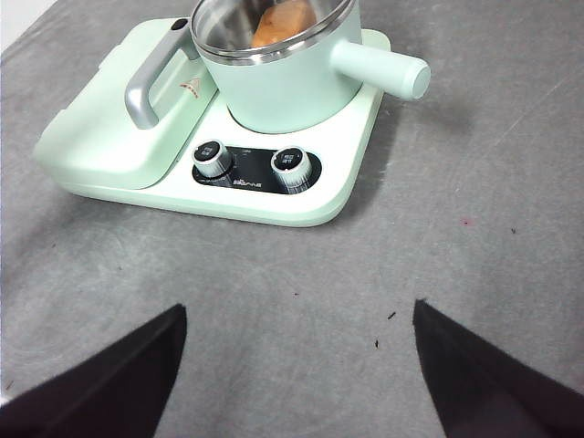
Is the orange-brown potato positioned less than 200 mm from the arm's fingertips? No
How far apart are the jaw tips and the lid @ column 92, row 145? 382 mm
